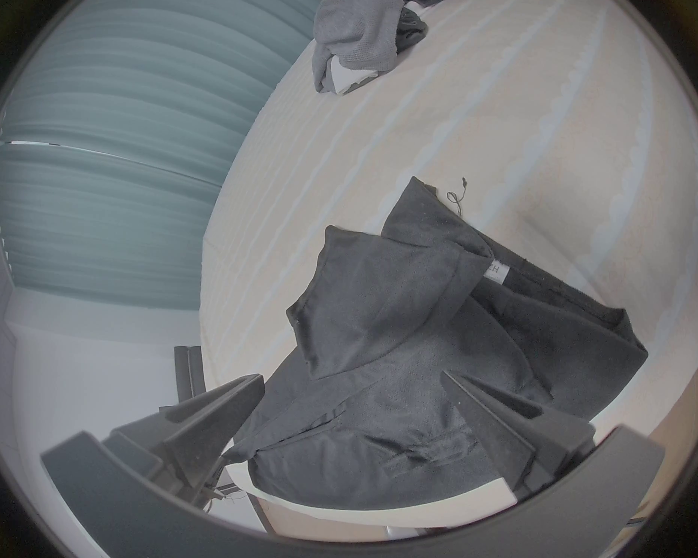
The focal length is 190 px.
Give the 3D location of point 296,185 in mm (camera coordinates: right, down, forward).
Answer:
(-89, -160, 308)

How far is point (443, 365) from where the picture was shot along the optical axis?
11.9 cm

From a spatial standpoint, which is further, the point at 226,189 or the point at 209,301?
the point at 226,189

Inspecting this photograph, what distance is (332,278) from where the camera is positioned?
210mm

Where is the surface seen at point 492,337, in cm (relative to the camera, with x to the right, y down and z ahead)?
(9.0, 3.6, 10.2)

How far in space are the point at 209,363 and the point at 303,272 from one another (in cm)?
73.2

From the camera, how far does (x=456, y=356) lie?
11.4 cm

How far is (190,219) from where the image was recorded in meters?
1.26

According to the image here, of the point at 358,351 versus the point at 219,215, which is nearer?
the point at 358,351

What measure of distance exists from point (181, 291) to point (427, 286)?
2496 mm

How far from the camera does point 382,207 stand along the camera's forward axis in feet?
0.60

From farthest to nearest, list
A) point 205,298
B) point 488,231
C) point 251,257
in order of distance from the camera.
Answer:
point 205,298 > point 251,257 > point 488,231

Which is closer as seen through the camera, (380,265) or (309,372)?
(380,265)

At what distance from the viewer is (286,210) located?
1.043 feet

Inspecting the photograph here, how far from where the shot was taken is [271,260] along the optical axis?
1.075 ft

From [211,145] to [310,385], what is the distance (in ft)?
5.04

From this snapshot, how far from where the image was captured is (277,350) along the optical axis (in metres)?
0.28

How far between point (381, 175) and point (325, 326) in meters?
0.17

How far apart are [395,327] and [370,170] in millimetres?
169

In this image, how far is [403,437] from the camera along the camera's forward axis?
0.13 metres

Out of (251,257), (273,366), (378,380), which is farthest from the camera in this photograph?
(251,257)

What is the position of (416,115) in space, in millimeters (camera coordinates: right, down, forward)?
(74, -176, 165)

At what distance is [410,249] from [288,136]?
17.37 inches
